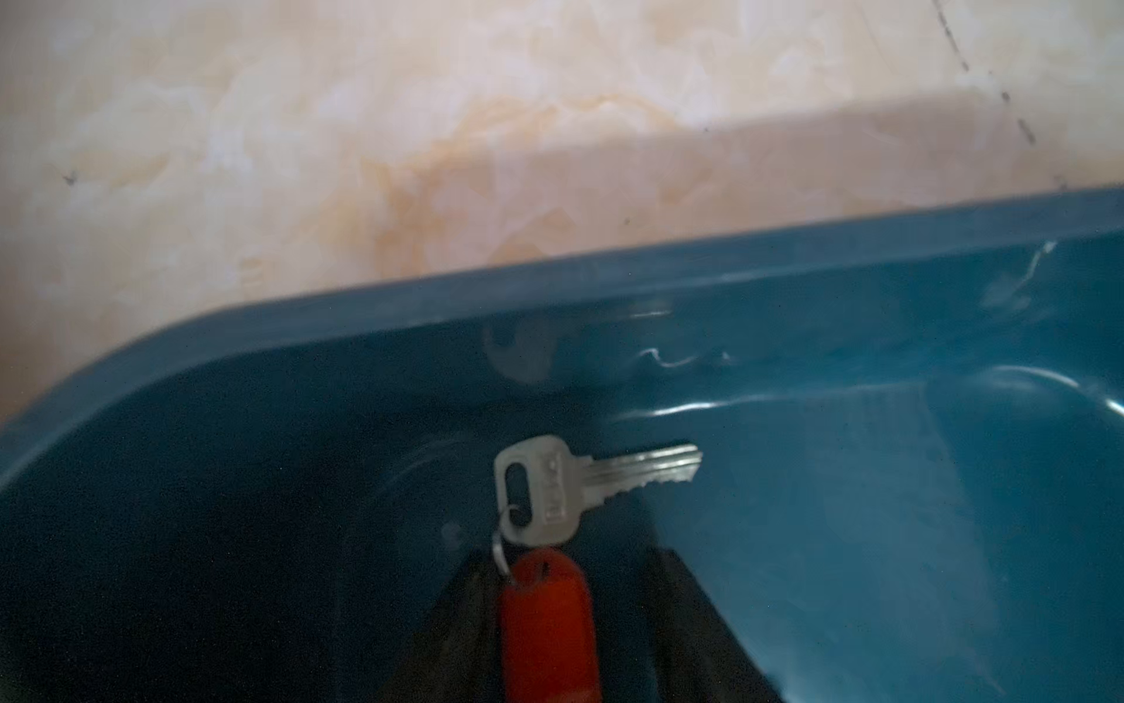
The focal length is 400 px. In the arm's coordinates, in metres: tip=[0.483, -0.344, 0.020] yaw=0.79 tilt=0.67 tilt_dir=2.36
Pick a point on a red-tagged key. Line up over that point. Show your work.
Red-tagged key: at (544, 599)
Going straight down, the gripper lands at: (568, 570)
Offset right in the image ≈ -0.006 m
Offset up in the image ≈ -0.003 m
Image right, in the arm's axes = (cos(yaw), sin(yaw)) = (cos(0.79), sin(0.79)) = (0.704, 0.710)
Image up, in the arm's axes = (-sin(yaw), cos(yaw)) = (-0.710, 0.704)
Move = offset right × image right + offset up × image up = -0.006 × (0.704, 0.710) + (-0.003) × (-0.710, 0.704) = (-0.002, -0.006) m
Target = tip + move = (0.483, -0.344) + (-0.002, -0.006) = (0.481, -0.350) m
Length of the move = √((-0.002)² + (-0.006)²) = 0.006 m
Lined up before moving (within 0.02 m)? 0.006 < 0.02, so yes
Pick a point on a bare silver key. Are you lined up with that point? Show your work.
Bare silver key: at (571, 484)
Going straight down, the gripper lands at: (568, 570)
Offset right in the image ≈ 0.000 m
Offset up in the image ≈ 0.018 m
Image right, in the arm's axes = (cos(yaw), sin(yaw)) = (cos(0.79), sin(0.79)) = (0.704, 0.710)
Image up, in the arm's axes = (-sin(yaw), cos(yaw)) = (-0.710, 0.704)
Move = offset right × image right + offset up × image up = 0.000 × (0.704, 0.710) + 0.018 × (-0.710, 0.704) = (-0.013, 0.013) m
Target = tip + move = (0.483, -0.344) + (-0.013, 0.013) = (0.470, -0.331) m
Length of the move = √((-0.013)² + 0.013²) = 0.018 m
Lined up (within 0.02 m)? 0.018 < 0.02, so yes
